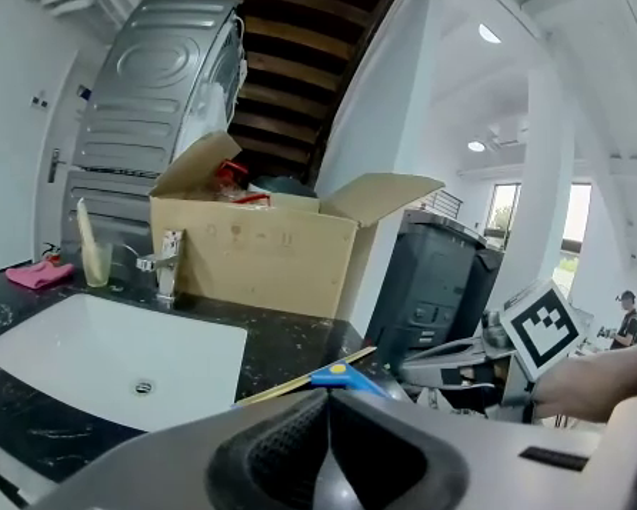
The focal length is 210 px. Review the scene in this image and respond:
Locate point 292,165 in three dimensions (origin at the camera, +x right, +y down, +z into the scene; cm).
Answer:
(-30.0, -103.3, 241.1)

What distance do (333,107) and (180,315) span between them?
74.47 inches

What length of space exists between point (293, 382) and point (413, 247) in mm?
911

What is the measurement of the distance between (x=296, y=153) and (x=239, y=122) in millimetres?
646

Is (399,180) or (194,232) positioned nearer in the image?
(194,232)

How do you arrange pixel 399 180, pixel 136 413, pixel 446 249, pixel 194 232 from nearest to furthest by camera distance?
pixel 136 413 → pixel 194 232 → pixel 399 180 → pixel 446 249

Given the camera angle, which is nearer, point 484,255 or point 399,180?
point 399,180

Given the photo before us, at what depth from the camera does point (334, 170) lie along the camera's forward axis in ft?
5.65

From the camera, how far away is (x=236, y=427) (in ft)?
0.19

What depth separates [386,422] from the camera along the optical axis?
6.1 cm

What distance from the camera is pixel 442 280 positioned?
1.02 metres

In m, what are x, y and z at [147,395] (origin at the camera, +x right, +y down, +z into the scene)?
(-0.214, 0.165, 0.191)

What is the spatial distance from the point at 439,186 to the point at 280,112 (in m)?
1.81

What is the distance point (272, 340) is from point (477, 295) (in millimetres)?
1412

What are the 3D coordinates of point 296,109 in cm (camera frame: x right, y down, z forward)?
(-19.1, -126.7, 172.2)

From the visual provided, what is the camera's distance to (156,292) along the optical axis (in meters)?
0.46

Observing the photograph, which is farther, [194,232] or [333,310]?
[333,310]

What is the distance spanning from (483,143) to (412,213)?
23.145 ft

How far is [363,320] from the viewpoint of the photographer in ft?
2.86

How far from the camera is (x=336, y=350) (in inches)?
16.86

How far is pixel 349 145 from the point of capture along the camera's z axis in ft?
4.91

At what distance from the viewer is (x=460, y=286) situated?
1.08 metres

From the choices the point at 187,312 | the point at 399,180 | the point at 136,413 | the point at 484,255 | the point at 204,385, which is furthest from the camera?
the point at 484,255
